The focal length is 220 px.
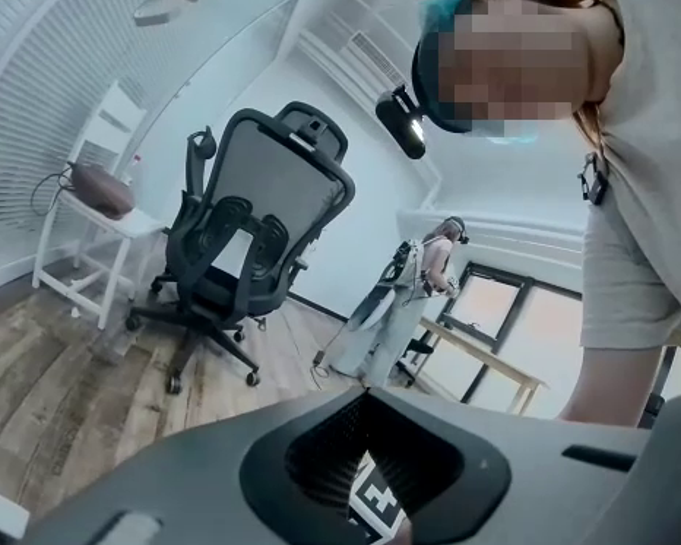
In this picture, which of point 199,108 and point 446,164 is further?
point 446,164

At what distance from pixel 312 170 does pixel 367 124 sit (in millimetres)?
2904

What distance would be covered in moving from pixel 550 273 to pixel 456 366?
1.558 metres

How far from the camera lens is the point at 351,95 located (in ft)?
8.269

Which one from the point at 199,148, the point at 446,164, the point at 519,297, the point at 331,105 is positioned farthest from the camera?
the point at 446,164

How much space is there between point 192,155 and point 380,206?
2.758 metres

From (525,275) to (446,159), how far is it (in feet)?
7.655

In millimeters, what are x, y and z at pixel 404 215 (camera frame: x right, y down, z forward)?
(1046, -962, 3504)

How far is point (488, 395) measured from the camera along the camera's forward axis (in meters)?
1.898

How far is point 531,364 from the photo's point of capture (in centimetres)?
167.4

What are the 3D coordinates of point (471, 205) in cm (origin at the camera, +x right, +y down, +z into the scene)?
(195.7, -104.1, 290.4)

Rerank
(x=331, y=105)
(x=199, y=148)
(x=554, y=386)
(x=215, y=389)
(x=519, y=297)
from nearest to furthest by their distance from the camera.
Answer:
1. (x=215, y=389)
2. (x=199, y=148)
3. (x=554, y=386)
4. (x=519, y=297)
5. (x=331, y=105)

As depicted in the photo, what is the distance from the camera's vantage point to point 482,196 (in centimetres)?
279.7

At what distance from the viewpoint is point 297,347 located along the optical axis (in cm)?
172.8

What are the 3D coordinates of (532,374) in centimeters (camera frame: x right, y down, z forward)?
(192.3, 105.9, 161.4)

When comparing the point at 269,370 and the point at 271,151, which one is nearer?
the point at 271,151

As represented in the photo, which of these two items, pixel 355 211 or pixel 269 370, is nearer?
pixel 269 370

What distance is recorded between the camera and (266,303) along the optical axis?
838 mm

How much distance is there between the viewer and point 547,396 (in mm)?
1397

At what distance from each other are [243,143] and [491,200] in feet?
10.552

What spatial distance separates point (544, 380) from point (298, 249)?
2528 millimetres

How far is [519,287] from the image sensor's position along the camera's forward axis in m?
2.171

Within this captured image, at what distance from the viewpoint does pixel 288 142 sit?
26.83 inches
